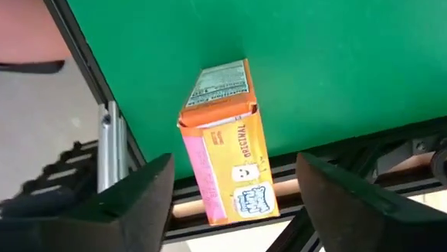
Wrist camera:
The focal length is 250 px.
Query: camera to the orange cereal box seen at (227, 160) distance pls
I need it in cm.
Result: In camera coordinates, the orange cereal box seen at (227, 160) has a depth of 12.7 centimeters.
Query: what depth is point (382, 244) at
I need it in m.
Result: Point (382, 244) is at a depth of 0.062 meters.
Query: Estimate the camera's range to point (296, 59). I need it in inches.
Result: Point (296, 59) sits 8.8 inches from the camera.
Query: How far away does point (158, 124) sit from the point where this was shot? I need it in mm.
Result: The camera is separated from point (158, 124) by 262 millimeters.
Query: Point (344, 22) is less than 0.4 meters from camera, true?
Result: Yes
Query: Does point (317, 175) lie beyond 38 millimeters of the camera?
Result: Yes
